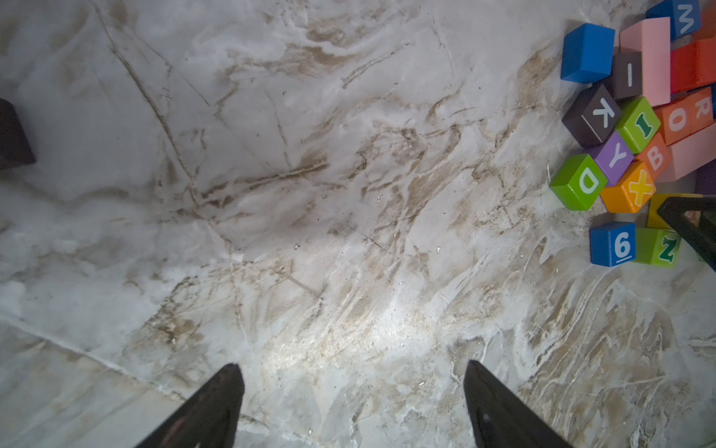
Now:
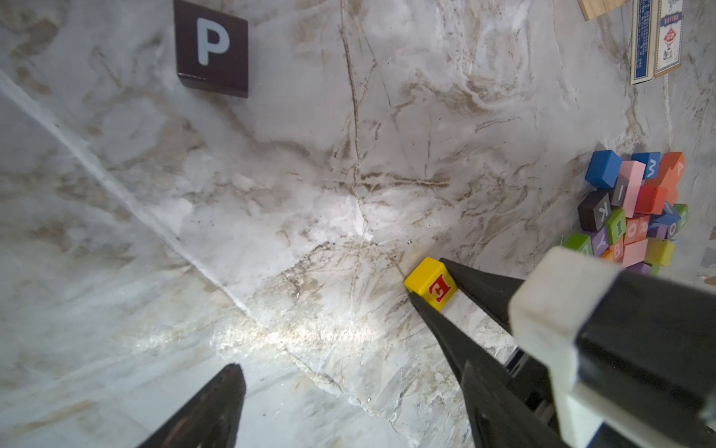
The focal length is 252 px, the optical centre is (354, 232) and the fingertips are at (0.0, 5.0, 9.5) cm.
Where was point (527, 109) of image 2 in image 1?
[417, 28]
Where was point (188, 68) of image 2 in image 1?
out of view
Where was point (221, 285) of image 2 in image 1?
[84, 351]
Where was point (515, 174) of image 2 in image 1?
[430, 115]
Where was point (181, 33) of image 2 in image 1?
out of view
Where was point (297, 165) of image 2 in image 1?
[118, 209]
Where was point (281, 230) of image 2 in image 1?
[127, 280]
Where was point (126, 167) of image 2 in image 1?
out of view
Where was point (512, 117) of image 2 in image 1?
[397, 48]
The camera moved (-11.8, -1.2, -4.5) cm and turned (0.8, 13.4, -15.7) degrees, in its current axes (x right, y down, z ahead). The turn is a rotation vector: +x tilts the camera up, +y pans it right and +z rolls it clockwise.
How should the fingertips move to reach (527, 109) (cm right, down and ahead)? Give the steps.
Same point in image 1: (417, 28)
Lens distortion: small
Corrected for the turn = (417, 28) rotated by (-0.8, -13.4, 15.7) degrees = (406, 59)
Parallax in x = 406 - 527 = -121 px
Pixels from centre = 406 - 354 = 52 px
Depth = (focal length * move right - pixels from centre * move ahead) / parallax = (252 * (-11.8) - 52 * (-4.5)) / (-121) = (-2973.6 - (-234)) / (-121) = -2739.6 / (-121) = 22.6 cm
Right of the camera ~ 15.5 cm
Down from the camera ~ -10.4 cm
Offset = (right, down, depth) - fingertips = (15.5, -10.4, 22.6) - (0.0, 5.0, 9.5) = (15.5, -15.4, 13.1) cm
Between the fingers? no
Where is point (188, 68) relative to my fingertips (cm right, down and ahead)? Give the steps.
Same point in image 1: out of view, so can't triangulate
Depth ~ 11.2 cm
Right of the camera ~ -7.3 cm
Down from the camera ~ -6.8 cm
Offset = (right, down, depth) - fingertips = (-7.3, -6.8, 11.2) - (0.0, 5.0, 9.5) = (-7.3, -11.8, 1.7) cm
Between the fingers? no
